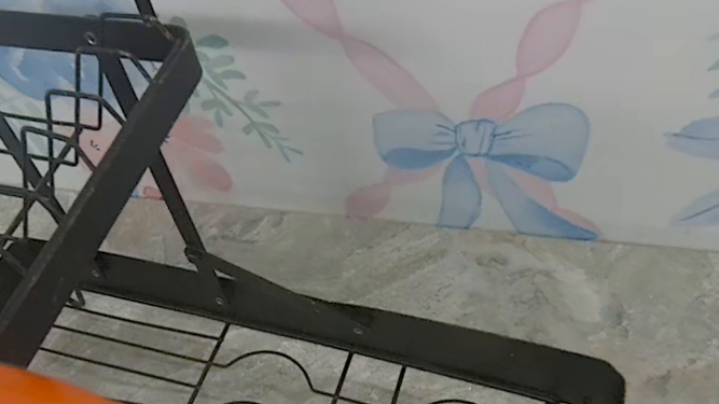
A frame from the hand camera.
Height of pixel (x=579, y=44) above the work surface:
14.5 centimetres
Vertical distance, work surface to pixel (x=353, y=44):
13.8 centimetres
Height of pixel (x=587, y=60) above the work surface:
13.4 centimetres
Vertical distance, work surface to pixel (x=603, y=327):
0.0 centimetres
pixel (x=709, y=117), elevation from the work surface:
10.2 centimetres
